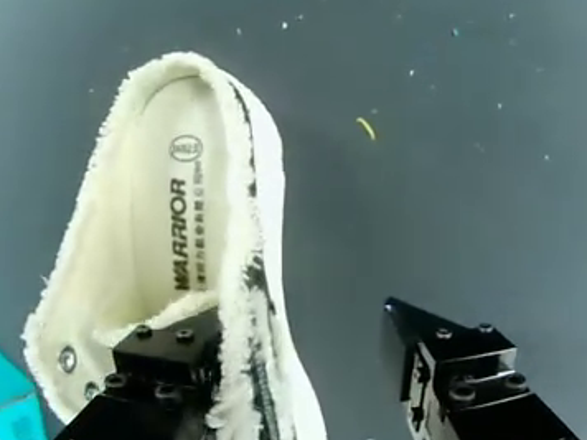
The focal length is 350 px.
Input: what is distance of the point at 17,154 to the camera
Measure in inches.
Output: 8.0 in
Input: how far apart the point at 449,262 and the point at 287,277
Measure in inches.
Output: 3.1 in
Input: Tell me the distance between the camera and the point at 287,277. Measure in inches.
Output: 6.7 in
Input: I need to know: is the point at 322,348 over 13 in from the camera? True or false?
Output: False
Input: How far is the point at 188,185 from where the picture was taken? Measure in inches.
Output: 5.7 in
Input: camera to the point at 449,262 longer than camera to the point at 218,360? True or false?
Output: True
